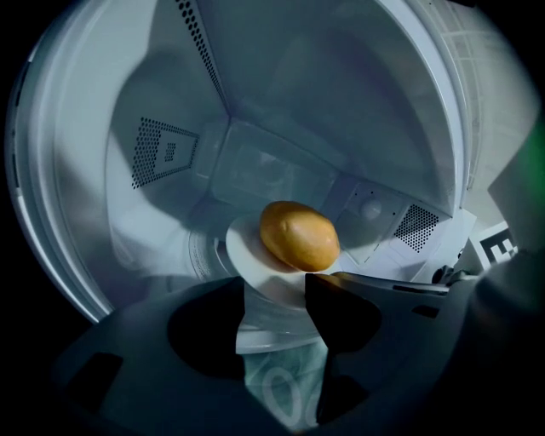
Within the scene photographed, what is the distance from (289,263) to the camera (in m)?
0.109

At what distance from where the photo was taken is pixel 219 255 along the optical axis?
140mm

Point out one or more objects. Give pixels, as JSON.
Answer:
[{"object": "small white plate", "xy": [243, 255]}]

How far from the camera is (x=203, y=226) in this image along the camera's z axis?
0.556 feet

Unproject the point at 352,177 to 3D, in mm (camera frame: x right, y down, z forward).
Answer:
(185, -88, 269)

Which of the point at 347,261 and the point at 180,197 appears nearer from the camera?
the point at 180,197

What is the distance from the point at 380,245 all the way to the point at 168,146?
0.317m

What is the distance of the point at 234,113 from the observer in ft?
0.607

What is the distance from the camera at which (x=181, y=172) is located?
0.509 feet

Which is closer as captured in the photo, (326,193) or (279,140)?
(279,140)

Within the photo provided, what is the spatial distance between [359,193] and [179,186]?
32.4 centimetres

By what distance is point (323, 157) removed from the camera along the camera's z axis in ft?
0.894

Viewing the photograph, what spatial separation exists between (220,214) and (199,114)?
158 mm

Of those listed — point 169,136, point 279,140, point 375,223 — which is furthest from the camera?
point 279,140

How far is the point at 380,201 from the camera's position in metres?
0.193

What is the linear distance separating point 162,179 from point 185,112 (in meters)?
0.074

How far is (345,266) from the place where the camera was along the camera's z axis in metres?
0.224

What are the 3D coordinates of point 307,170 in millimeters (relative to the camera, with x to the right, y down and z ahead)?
(85, -109, 302)
